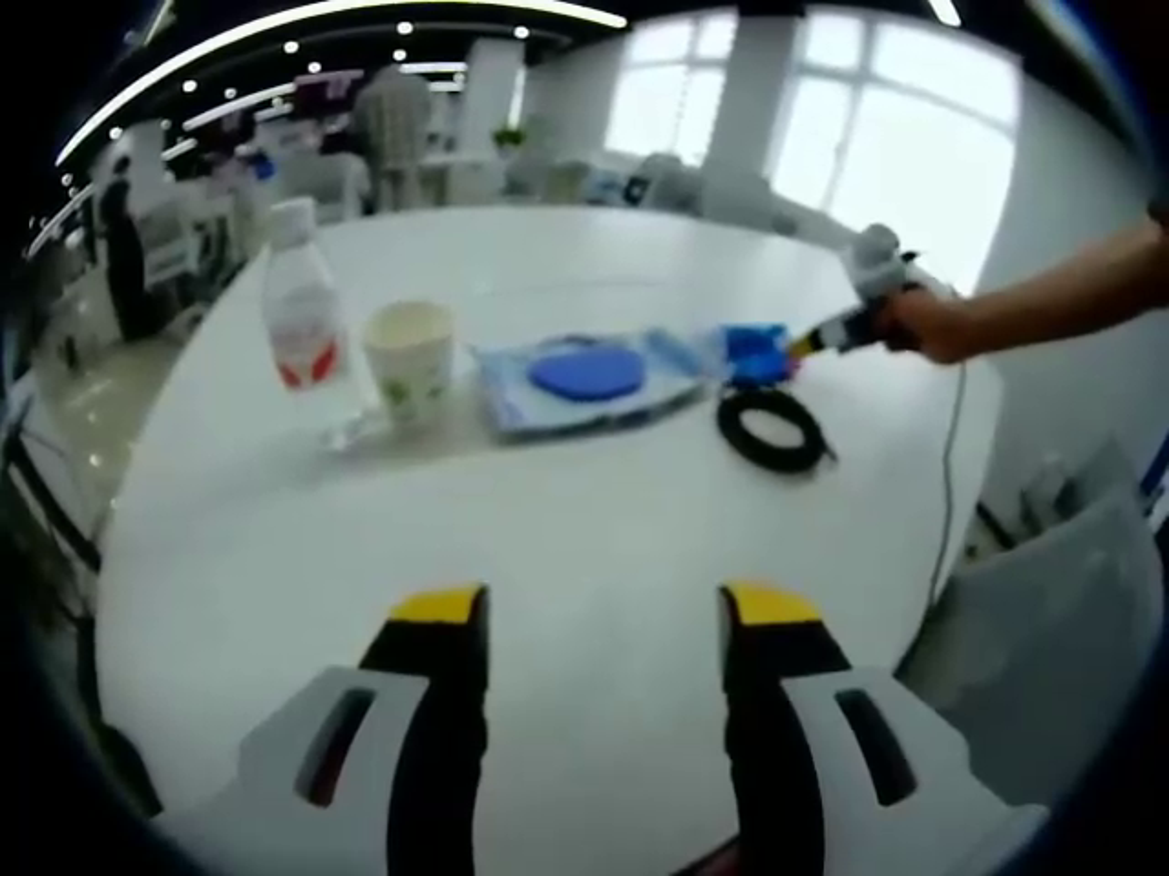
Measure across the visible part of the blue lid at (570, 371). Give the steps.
Real size ≈ 10.1 cm
Edge pixels: (528, 371), (645, 371)
Size in pixels = 645 − 528 = 117 px
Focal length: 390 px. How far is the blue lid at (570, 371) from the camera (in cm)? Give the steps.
Depth = focal length × real size / size in pixels = 390 × 10.1 / 117 = 33.7 cm
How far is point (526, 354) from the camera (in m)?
0.34
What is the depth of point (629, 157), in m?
3.41
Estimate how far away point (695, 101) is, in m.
2.46
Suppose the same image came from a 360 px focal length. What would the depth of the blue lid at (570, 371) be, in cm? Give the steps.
Depth = focal length × real size / size in pixels = 360 × 10.1 / 117 = 31.1 cm
